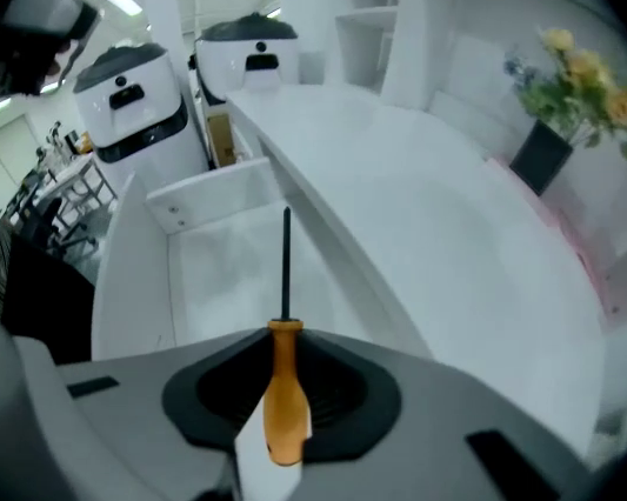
- From this vantage point, how far off is the open white drawer at <209, 262>?
- About 23.1 centimeters
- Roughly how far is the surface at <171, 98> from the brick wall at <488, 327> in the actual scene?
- This image doesn't seem to have a brick wall in it.
- Give me the depth of the screwdriver at <282, 381>.
- About 10.1 centimeters
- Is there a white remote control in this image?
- Nope
- Now find how far the surface at <232, 153> is from the surface at <181, 140>.
- About 37.5 centimeters
